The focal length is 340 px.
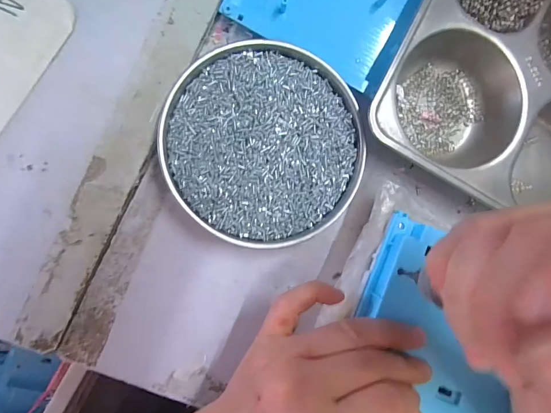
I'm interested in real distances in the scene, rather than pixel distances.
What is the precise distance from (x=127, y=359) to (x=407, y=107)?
27.9 centimetres

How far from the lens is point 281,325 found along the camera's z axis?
202mm

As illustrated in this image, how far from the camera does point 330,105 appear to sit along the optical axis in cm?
24.5

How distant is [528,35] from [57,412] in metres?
0.654

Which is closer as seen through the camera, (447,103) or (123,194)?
(123,194)

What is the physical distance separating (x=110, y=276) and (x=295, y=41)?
0.215 metres

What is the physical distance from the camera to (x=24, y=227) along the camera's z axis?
0.740 feet

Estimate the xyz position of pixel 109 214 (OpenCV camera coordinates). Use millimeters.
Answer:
(-112, 5, 235)

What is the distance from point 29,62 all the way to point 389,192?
25.4 cm

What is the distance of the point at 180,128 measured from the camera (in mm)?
230

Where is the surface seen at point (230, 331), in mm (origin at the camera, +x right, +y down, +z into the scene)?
(-33, 92, 254)

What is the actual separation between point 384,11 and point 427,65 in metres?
0.053

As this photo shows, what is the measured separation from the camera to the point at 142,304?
0.245 m

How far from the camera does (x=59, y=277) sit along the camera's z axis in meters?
0.231

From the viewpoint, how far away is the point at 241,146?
9.58 inches

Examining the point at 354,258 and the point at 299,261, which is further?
the point at 299,261

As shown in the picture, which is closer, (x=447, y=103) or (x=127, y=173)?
(x=127, y=173)

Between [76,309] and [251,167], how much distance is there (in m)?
0.153

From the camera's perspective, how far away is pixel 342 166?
24.8cm

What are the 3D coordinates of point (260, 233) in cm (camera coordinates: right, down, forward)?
(-1.1, 1.9, 24.3)

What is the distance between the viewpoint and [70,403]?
1.519 feet
